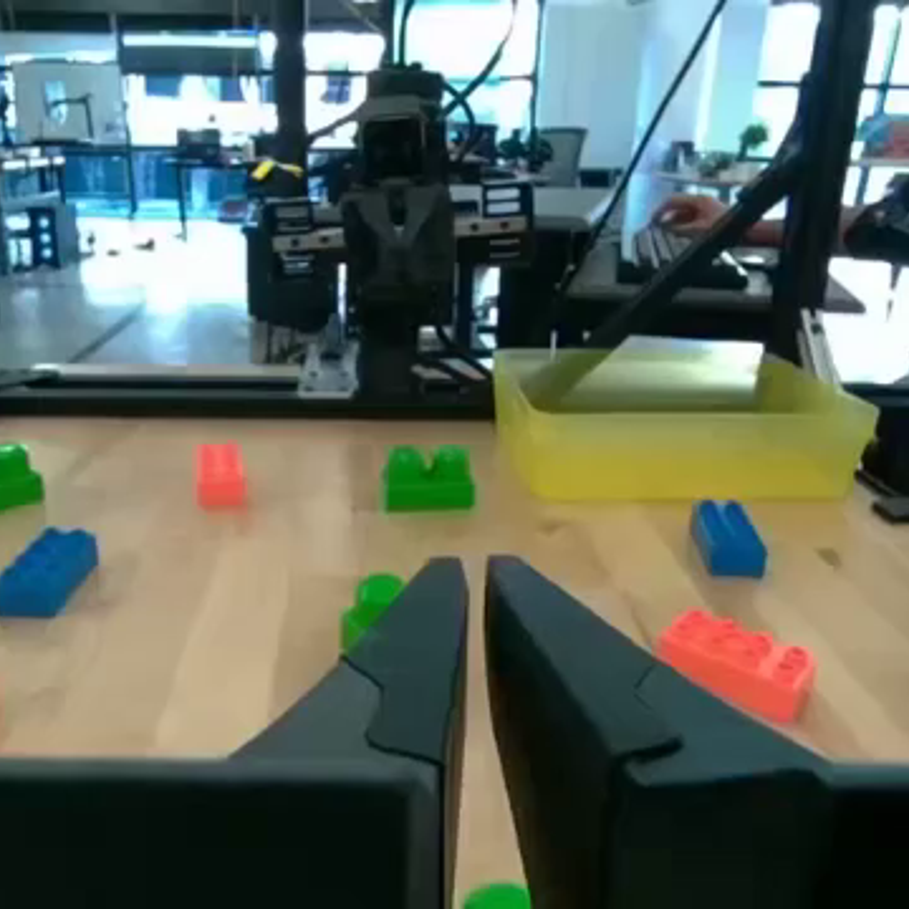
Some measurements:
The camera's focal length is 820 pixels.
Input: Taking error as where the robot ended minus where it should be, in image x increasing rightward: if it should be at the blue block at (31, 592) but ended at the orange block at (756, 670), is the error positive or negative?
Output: Positive
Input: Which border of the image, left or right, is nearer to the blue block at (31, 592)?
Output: Left
